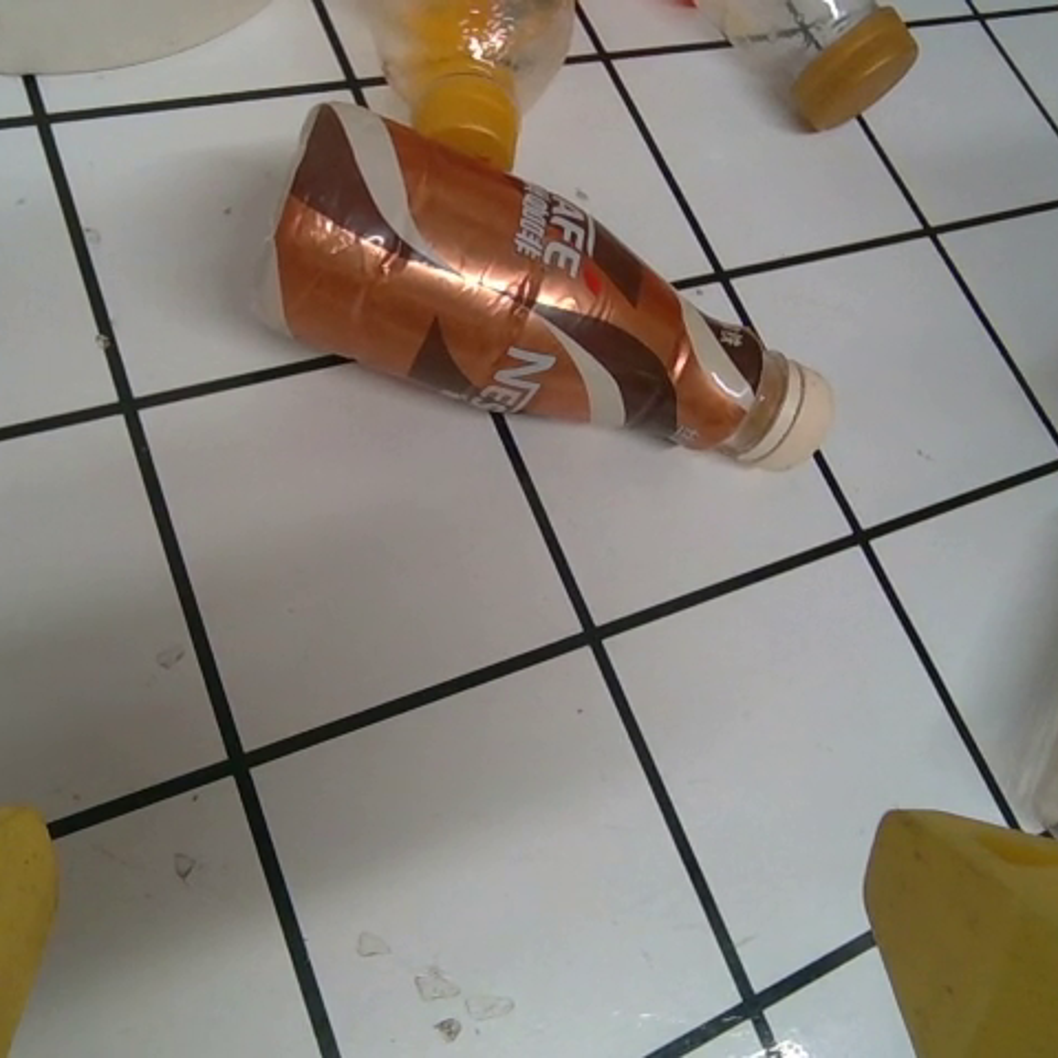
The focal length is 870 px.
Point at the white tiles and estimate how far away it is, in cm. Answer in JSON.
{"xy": [386, 554], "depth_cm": 23.7}
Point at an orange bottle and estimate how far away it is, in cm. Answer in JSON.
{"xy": [463, 54], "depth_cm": 25.4}
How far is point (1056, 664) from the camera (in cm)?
27.4
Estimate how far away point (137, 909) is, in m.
0.194
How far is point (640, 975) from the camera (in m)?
0.213
